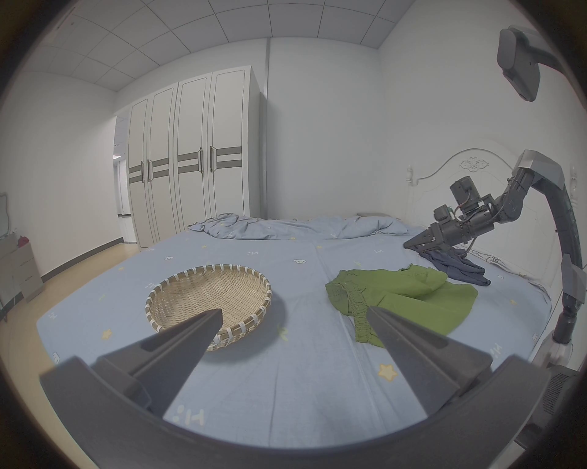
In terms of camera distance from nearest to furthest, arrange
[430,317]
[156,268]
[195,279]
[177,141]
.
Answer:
[430,317] → [195,279] → [156,268] → [177,141]

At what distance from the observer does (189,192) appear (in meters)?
1.329

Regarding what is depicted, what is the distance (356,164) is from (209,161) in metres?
1.621

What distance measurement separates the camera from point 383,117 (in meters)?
1.567

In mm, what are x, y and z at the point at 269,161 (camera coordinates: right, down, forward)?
(-296, -847, 1743)

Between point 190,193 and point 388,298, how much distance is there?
1674mm

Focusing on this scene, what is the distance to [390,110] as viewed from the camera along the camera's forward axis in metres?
1.428

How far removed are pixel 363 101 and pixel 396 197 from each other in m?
1.276

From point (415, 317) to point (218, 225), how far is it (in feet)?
3.576

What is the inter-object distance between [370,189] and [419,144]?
32.10 inches

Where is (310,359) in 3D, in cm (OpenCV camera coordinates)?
(2.8, 22.8, 24.1)

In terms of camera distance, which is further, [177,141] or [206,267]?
[177,141]

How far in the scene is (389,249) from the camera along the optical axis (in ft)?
2.444

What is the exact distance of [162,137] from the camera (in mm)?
1152

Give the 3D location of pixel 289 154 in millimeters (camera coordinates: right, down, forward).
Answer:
(-64, -927, 1729)

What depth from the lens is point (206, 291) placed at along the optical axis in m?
0.392

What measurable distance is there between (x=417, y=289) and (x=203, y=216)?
1638 mm

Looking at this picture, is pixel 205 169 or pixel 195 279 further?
pixel 205 169

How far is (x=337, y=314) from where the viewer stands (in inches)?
13.87

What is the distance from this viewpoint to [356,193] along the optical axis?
185.5cm

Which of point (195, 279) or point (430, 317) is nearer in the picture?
point (430, 317)

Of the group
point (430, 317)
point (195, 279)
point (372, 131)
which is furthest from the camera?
point (372, 131)

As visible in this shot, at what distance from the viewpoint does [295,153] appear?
172.5cm
